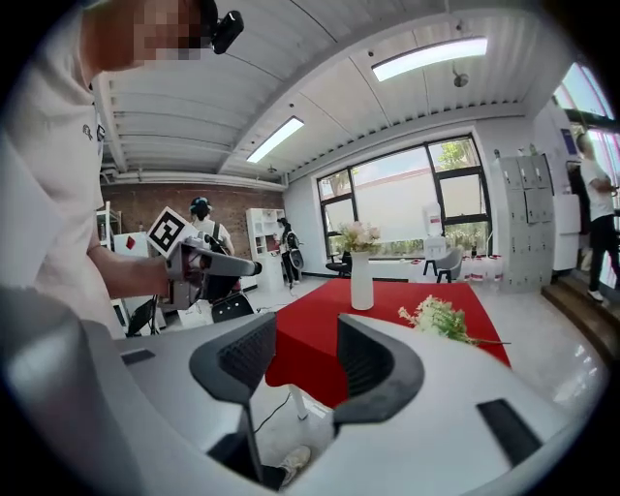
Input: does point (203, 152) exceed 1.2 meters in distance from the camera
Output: Yes.
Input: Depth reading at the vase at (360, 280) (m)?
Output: 0.54
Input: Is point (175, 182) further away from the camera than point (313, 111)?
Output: Yes.
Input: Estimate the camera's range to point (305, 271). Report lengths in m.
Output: 4.15
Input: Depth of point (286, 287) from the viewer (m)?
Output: 3.38
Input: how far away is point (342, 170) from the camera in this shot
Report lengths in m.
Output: 3.31
